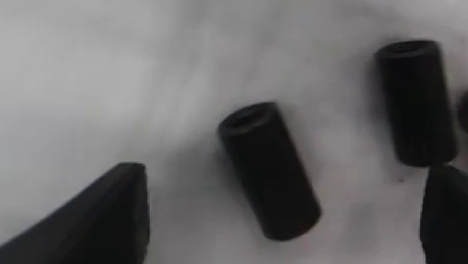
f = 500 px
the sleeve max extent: 3.7 cm
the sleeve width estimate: 1.8 cm
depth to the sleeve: 12.9 cm
